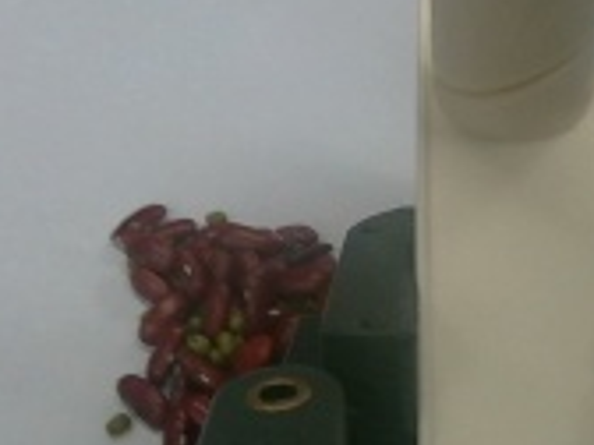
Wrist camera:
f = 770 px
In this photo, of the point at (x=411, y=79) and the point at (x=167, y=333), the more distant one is the point at (x=411, y=79).
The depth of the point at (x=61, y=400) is 18.9 centimetres.
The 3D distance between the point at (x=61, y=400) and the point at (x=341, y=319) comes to 12.6 centimetres.
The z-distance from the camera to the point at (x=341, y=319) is 8.1 centimetres.
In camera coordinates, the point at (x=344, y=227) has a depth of 21.5 centimetres.
